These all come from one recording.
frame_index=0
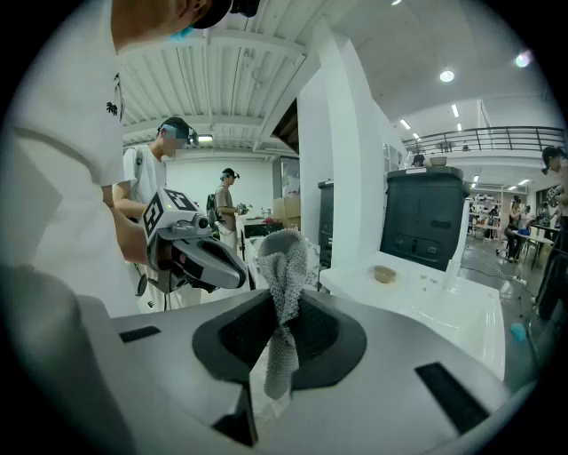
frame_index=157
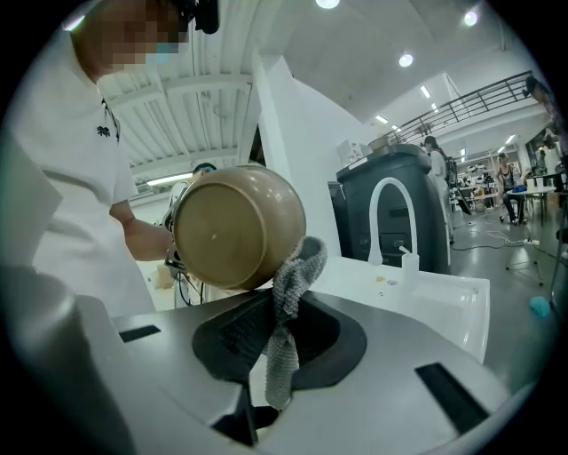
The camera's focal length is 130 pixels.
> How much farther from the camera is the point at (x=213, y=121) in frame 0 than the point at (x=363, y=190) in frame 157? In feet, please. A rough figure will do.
4 ft
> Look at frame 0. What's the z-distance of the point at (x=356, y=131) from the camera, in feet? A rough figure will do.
2 ft
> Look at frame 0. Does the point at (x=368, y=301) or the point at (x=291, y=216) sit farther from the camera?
The point at (x=291, y=216)
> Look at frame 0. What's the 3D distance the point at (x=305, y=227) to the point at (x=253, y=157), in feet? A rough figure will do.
9 ft
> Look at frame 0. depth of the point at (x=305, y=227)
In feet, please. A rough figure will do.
6 ft
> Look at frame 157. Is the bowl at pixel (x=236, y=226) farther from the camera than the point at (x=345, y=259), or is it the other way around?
The point at (x=345, y=259)
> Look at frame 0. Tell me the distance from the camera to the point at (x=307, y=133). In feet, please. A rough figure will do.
5 ft
